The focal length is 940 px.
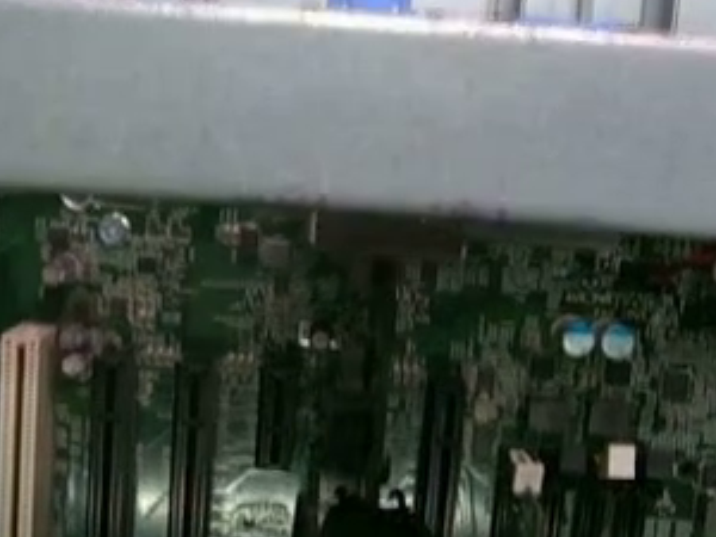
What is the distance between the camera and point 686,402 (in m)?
0.23

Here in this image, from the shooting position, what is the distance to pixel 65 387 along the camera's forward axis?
0.761 feet

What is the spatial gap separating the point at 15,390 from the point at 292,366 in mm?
66

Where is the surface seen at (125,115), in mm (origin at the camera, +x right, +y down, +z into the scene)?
(-20, -13, 78)

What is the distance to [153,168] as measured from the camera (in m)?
0.08

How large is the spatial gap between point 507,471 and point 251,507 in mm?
65

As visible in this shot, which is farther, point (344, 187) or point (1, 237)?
point (1, 237)

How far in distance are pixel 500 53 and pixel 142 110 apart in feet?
0.10

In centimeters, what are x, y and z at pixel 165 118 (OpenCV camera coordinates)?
(-1.6, -1.3, 7.8)

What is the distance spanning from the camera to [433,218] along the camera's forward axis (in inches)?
3.18

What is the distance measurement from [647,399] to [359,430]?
7.2cm

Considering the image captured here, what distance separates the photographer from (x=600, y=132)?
0.260ft

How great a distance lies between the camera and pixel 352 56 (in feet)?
0.26

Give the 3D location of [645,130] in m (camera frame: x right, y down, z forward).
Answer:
(0.024, -0.012, 0.079)

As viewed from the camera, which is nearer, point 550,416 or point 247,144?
point 247,144

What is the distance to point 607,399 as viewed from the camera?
23.3 cm

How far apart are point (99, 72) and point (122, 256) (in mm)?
157

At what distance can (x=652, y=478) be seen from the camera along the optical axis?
232 mm

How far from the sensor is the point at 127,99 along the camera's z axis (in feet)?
0.26

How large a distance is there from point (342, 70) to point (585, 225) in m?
0.02
